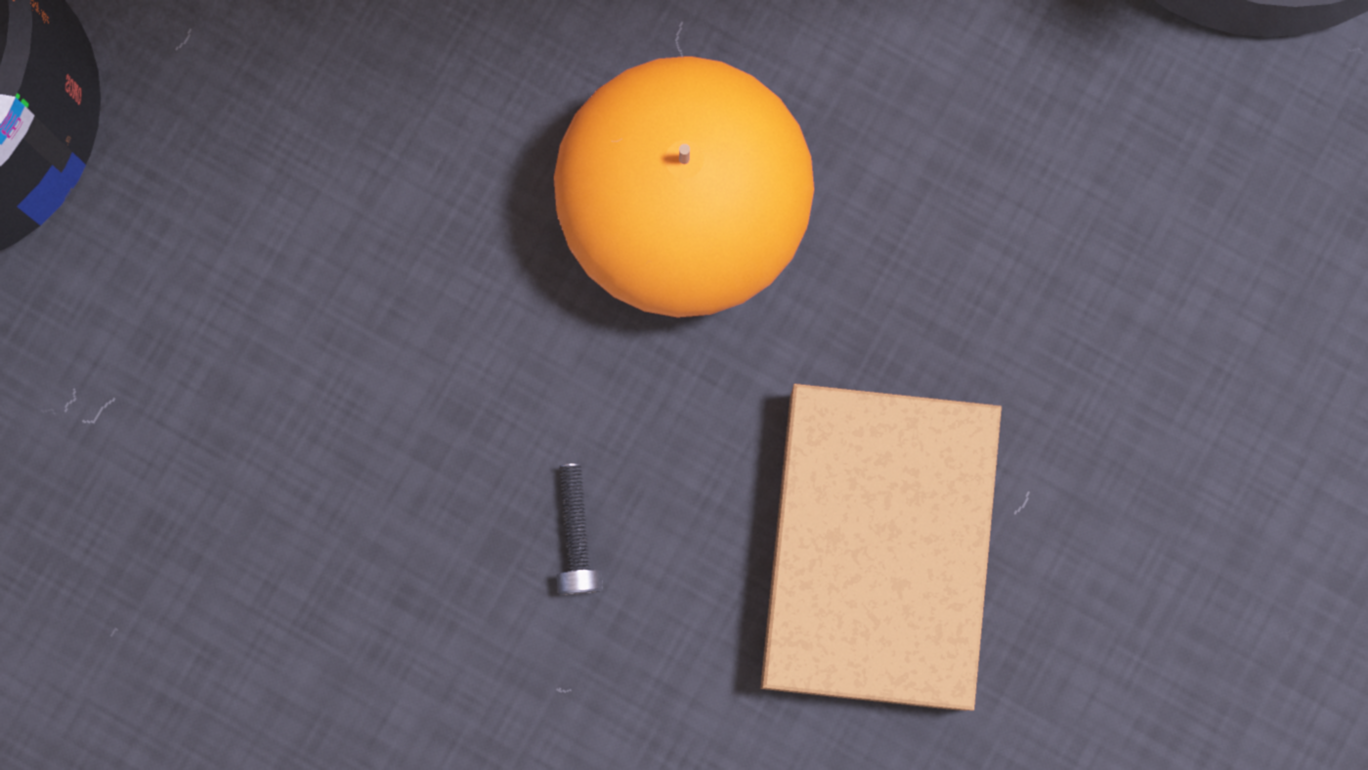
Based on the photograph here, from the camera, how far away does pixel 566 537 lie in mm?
615

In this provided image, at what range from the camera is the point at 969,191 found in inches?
24.99

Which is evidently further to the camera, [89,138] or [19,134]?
[89,138]

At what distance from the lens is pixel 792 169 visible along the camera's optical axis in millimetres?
586

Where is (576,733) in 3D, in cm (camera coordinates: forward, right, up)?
(61.5, -2.7, -8.8)

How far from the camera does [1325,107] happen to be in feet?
2.095

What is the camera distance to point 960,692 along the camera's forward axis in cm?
59.7

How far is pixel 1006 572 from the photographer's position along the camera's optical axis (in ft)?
2.037

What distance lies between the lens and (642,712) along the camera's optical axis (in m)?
0.616

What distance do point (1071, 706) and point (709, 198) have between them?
16.1 cm

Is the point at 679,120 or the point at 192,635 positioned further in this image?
the point at 192,635

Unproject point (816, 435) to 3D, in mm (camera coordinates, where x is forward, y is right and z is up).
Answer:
(605, 33, -12)

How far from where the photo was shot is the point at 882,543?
0.602 m

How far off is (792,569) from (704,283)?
0.075m

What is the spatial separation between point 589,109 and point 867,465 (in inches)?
4.37

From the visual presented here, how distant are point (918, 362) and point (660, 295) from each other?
78 millimetres
